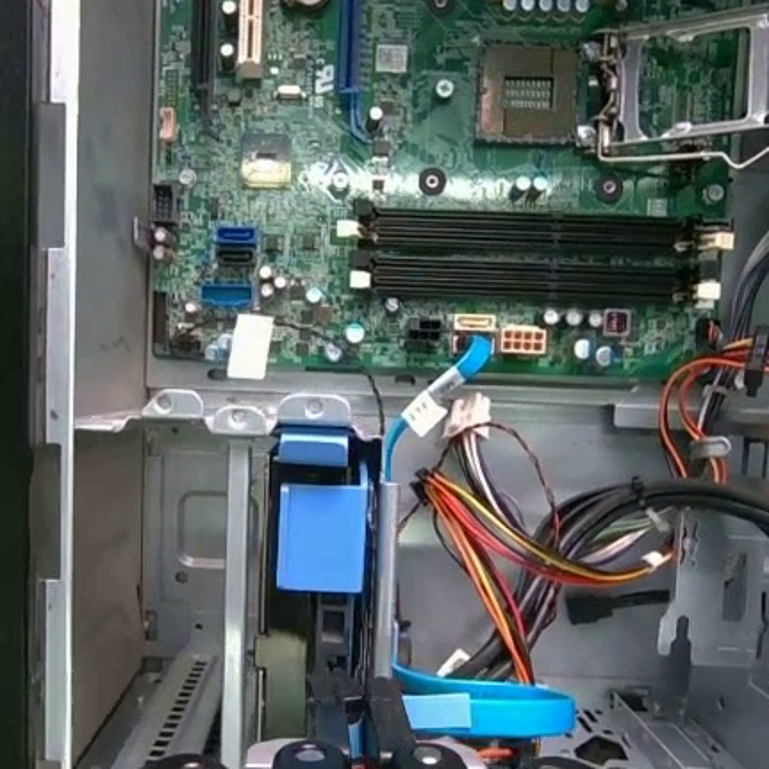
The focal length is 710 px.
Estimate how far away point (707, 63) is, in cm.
29.2
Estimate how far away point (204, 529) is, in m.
0.331
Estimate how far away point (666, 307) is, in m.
0.301
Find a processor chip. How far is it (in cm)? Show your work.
Location: (529, 84)
Edges: (525, 143), (530, 45)
Size in the image = sqrt((530 - 525)**2 + (143 - 45)**2) = 98 px
True size ~ 4.1 cm
Distance from the camera = focal length * true size / size in the image = 710 * 4.1 / 98 = 29.7 cm
